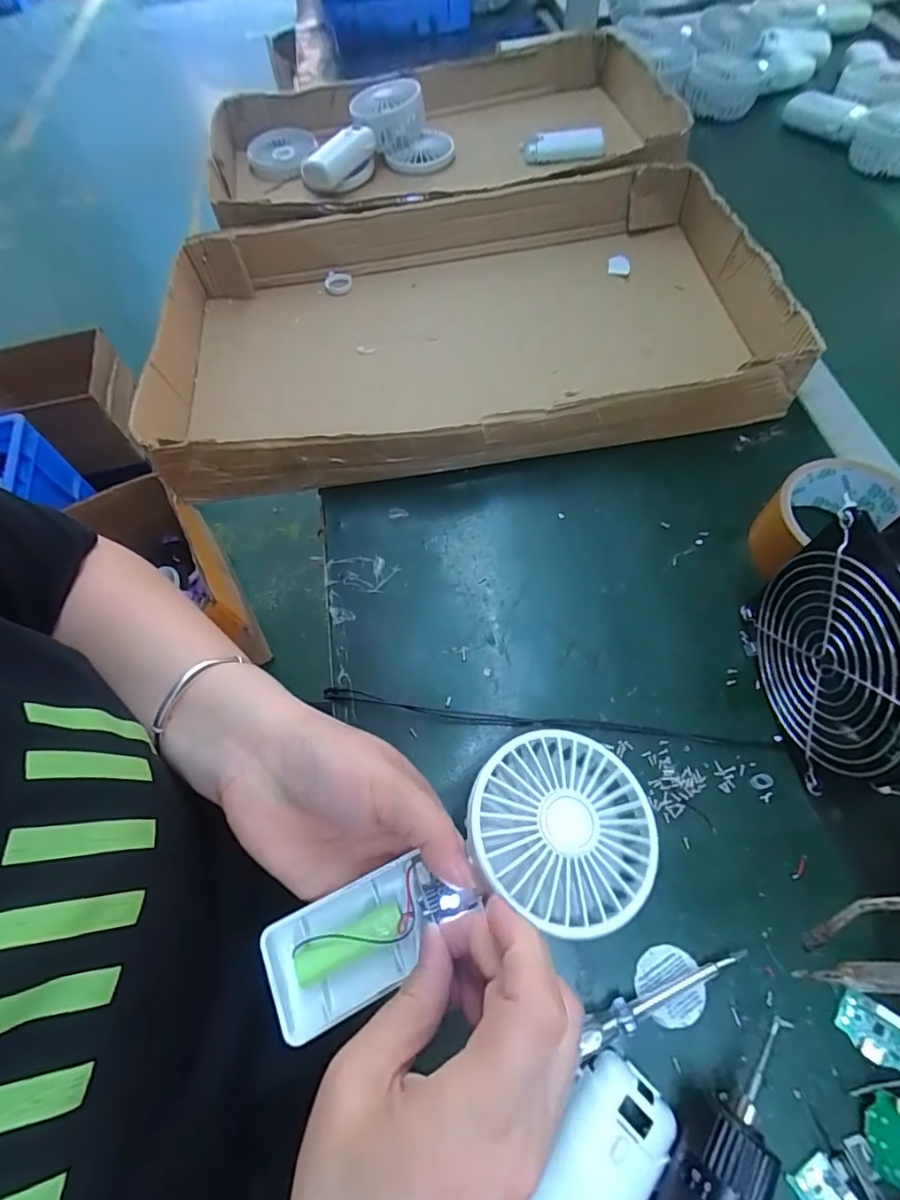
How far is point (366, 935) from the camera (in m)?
0.22
